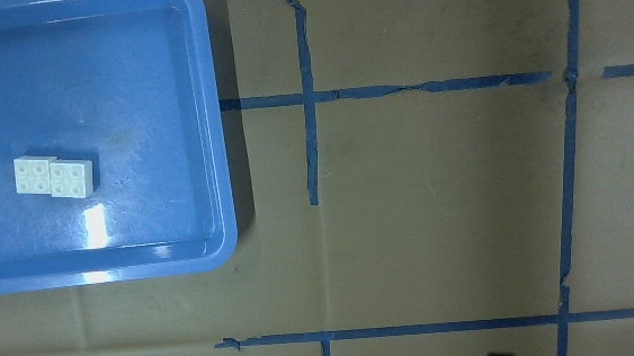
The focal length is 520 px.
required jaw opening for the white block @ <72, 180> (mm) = 36
